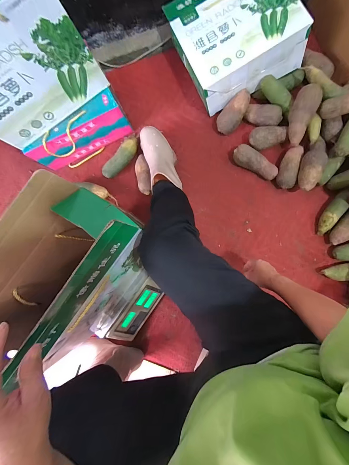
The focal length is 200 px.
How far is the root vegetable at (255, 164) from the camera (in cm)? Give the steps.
Endpoints: (233, 149), (275, 177)
Actual size ≈ 17.5 cm
Size in pixels = √((275 - 233)² + (177 - 149)²) = 50 px
Depth = focal length · actual size / size in pixels = 200 · 17.5 / 50 = 70.0 cm
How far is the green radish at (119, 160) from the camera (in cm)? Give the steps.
Endpoints: (137, 137), (105, 177)
Actual size ≈ 18.7 cm
Size in pixels = √((137 - 105)² + (177 - 137)²) = 51 px
Depth = focal length · actual size / size in pixels = 200 · 18.7 / 51 = 73.3 cm
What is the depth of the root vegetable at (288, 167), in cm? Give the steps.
Endpoints: (295, 146), (283, 189)
Actual size ≈ 15.4 cm
Size in pixels = √((295 - 283)² + (189 - 146)²) = 45 px
Depth = focal length · actual size / size in pixels = 200 · 15.4 / 45 = 68.4 cm
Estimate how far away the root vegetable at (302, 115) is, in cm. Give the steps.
Endpoints: (318, 85), (289, 143)
Actual size ≈ 21.5 cm
Size in pixels = √((318 - 289)² + (143 - 85)²) = 65 px
Depth = focal length · actual size / size in pixels = 200 · 21.5 / 65 = 66.2 cm
